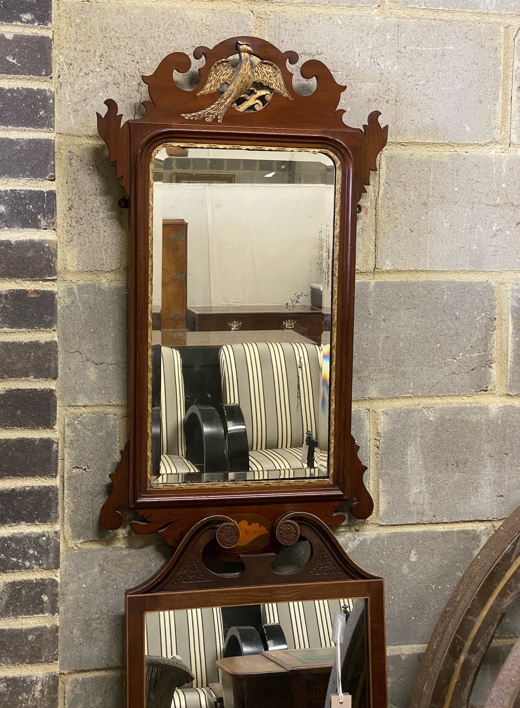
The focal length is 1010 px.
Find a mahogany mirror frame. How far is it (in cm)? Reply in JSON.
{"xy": [136, 182], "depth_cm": 166.3}
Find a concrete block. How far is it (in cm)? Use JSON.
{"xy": [407, 71], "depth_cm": 178.3}
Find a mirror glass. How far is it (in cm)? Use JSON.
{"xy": [241, 313], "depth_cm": 172.5}
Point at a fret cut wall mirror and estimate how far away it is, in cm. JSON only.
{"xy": [239, 292], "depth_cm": 171.9}
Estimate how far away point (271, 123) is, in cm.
170.8
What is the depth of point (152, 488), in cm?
172.2
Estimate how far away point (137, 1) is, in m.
1.694
